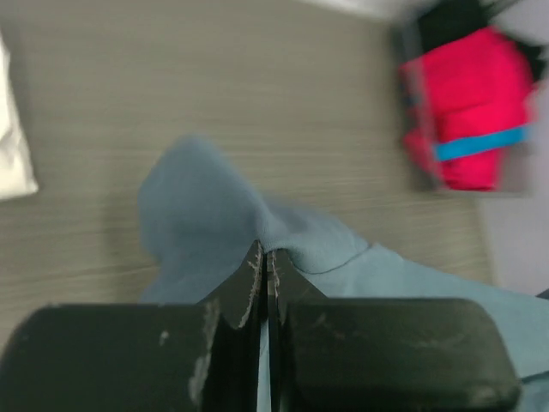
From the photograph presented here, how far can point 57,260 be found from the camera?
15.09 inches

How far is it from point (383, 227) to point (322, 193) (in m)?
0.143

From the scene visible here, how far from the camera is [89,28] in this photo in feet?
1.488

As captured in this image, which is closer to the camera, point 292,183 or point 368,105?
point 292,183

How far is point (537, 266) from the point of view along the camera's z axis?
0.724m

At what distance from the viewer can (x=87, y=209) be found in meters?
0.408

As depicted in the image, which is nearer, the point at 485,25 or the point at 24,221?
the point at 24,221

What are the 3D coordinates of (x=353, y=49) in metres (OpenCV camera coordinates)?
(0.163, -0.328, 0.693)

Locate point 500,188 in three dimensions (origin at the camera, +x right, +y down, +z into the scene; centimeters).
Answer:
(51.4, -4.5, 76.1)

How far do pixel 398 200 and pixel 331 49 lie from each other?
1.068 ft

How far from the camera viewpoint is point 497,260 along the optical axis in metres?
0.779

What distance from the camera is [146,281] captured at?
16.60 inches

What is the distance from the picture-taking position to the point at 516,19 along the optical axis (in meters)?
0.741

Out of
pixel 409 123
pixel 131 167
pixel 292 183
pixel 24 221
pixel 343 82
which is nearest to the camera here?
pixel 24 221

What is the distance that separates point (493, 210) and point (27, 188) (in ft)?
2.955

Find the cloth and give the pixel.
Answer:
[215,207]

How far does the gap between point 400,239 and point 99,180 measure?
1.692ft

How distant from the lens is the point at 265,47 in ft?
1.928
